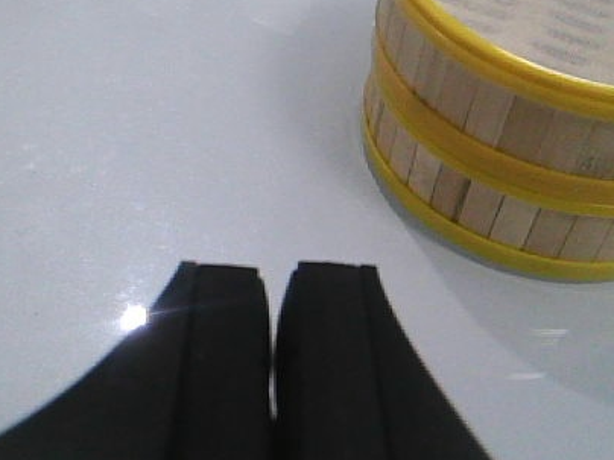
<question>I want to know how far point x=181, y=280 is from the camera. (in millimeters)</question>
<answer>110</answer>
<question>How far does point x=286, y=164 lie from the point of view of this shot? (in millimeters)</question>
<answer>452</answer>
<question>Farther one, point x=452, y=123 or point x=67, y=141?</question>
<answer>point x=67, y=141</answer>
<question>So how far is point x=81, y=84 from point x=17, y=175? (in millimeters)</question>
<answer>86</answer>
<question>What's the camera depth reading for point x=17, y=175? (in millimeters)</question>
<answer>428</answer>
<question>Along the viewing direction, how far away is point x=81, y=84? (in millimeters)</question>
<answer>482</answer>
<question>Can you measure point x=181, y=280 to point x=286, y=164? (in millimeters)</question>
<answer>345</answer>
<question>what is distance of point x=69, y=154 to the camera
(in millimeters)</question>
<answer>441</answer>
